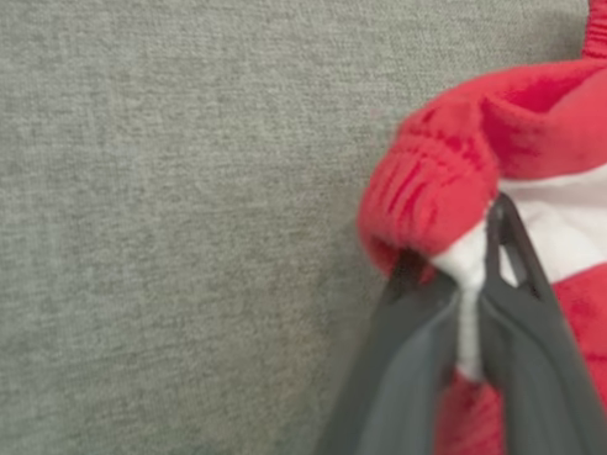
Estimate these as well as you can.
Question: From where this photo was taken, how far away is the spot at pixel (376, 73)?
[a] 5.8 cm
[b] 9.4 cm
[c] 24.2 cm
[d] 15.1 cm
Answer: [d]

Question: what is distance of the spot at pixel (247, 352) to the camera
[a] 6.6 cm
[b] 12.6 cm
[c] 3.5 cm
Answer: [b]

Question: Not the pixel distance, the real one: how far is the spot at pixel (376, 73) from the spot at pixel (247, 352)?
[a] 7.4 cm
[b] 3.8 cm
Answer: [a]

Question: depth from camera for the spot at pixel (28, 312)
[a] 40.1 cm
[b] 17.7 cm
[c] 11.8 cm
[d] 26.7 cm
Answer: [c]

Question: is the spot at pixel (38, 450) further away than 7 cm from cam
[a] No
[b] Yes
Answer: [b]

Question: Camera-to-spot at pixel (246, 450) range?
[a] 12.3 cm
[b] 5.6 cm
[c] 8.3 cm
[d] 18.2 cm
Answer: [a]

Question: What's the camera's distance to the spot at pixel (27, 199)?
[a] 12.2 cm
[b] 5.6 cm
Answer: [a]

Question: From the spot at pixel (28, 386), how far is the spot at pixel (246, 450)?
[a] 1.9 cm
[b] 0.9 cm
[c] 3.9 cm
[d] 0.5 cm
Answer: [c]

